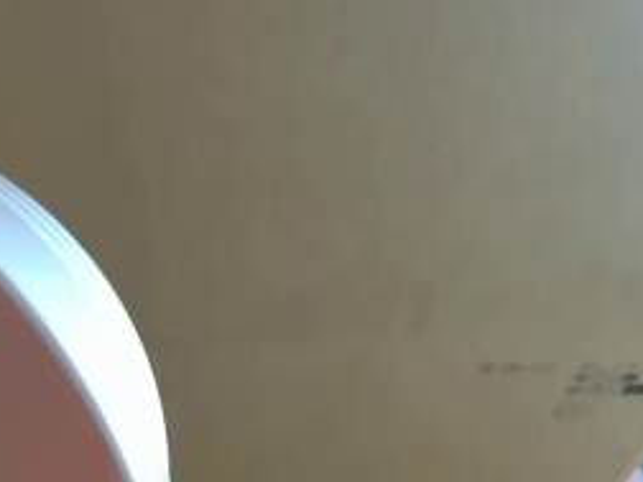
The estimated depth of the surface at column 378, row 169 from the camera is 660 millimetres.
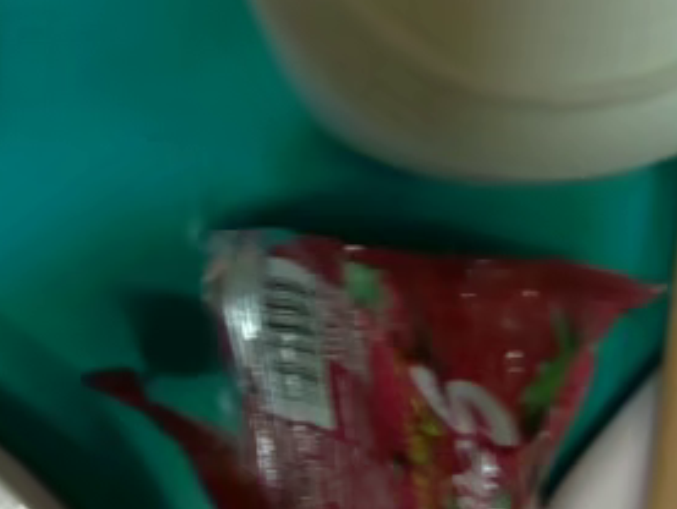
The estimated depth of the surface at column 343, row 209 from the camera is 152 millimetres.
